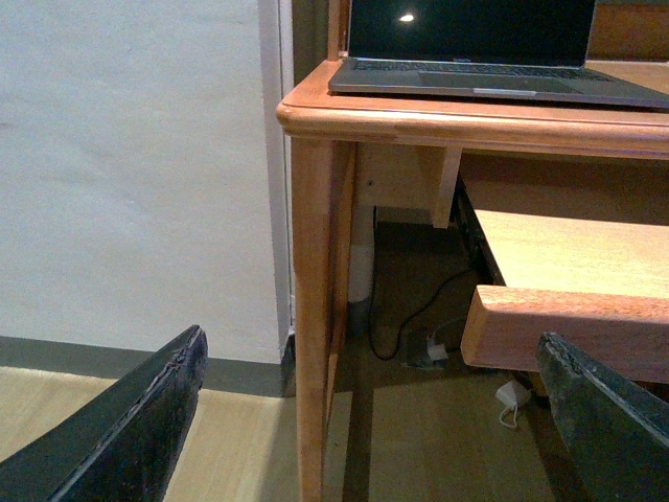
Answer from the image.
Operator: For this image, determine the depth of the plug @ (431, 349). (Use null if it's out of view.)
Robot: Somewhere near 109.2 cm.
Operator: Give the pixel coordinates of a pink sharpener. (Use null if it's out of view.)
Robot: null
